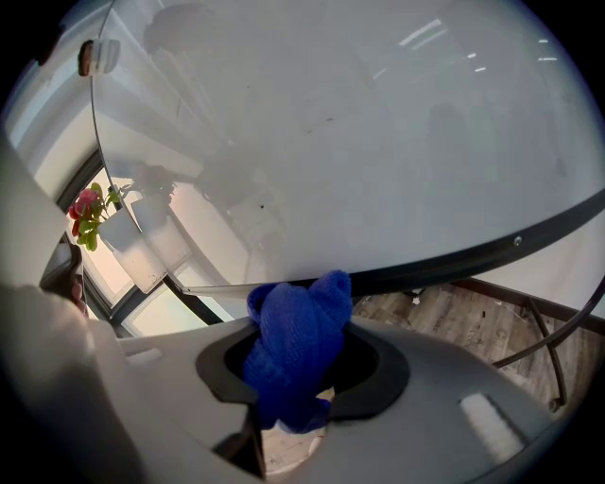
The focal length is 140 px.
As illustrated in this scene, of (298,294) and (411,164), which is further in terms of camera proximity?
(298,294)

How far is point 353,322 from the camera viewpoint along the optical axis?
78 millimetres

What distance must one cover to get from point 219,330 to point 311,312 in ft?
0.174

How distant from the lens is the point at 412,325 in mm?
692

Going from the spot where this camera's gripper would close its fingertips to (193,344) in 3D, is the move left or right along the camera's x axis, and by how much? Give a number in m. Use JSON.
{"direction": "left", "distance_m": 0.047}

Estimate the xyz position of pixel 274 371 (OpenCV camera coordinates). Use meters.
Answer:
(-0.015, 0.065, 0.056)

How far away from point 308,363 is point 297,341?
0.046 ft

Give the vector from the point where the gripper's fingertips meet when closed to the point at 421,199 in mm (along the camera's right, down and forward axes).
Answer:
(57, -70, -57)

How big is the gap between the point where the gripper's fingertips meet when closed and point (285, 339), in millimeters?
43

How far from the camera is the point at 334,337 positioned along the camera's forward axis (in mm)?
71

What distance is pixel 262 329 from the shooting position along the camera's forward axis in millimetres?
70

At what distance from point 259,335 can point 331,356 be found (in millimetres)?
43

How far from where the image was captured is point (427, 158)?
41mm

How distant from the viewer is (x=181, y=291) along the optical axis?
28.7 centimetres

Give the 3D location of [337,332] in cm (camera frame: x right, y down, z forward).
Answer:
(1.9, 5.3, 7.3)

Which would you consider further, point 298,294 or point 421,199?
point 298,294

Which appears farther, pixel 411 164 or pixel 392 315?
pixel 392 315

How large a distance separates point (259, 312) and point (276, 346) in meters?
0.026

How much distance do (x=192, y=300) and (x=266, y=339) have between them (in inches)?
15.68

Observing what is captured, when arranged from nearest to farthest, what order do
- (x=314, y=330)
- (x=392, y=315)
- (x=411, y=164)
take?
(x=411, y=164)
(x=314, y=330)
(x=392, y=315)

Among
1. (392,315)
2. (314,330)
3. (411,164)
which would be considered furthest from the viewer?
(392,315)

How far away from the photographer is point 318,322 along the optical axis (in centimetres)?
7.1

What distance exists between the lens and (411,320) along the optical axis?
70.9 cm

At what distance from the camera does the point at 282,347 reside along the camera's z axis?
62 mm

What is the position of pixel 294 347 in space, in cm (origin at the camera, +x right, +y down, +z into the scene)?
(-0.5, 5.3, 6.1)

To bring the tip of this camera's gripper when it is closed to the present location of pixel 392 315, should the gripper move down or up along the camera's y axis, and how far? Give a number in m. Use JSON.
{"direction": "down", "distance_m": 0.428}

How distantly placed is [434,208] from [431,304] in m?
1.115
